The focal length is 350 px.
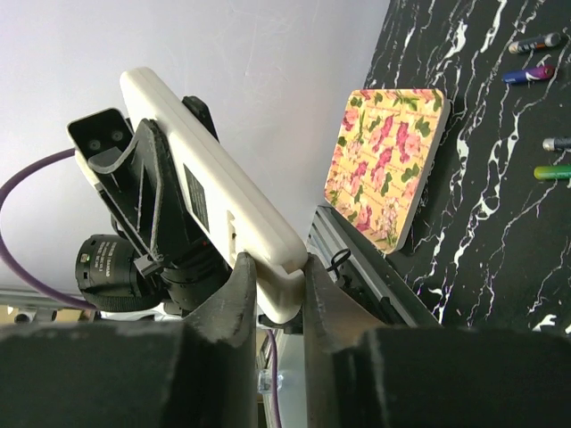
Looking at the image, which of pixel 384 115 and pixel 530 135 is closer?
pixel 530 135

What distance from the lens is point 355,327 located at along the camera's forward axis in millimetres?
74

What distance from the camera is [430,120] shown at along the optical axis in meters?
0.432

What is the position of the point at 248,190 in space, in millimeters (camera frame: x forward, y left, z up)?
(133, 15, 10)

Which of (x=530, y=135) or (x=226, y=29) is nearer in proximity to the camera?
(x=530, y=135)

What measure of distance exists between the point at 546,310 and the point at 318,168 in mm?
523

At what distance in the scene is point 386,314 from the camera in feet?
1.518

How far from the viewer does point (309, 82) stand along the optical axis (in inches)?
25.98

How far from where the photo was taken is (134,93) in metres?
0.163

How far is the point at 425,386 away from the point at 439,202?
407 mm

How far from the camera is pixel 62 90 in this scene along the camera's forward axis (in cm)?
59.8

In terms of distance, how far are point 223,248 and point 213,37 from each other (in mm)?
561

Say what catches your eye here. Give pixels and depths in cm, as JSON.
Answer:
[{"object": "remote", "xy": [201, 183], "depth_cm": 14.4}]

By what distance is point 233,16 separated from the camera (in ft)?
1.952

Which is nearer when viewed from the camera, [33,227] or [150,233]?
[150,233]

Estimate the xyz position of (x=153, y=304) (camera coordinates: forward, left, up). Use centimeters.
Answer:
(30.2, 11.7, -7.5)

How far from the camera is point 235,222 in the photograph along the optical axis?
135 mm

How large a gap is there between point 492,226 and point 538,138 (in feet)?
0.277
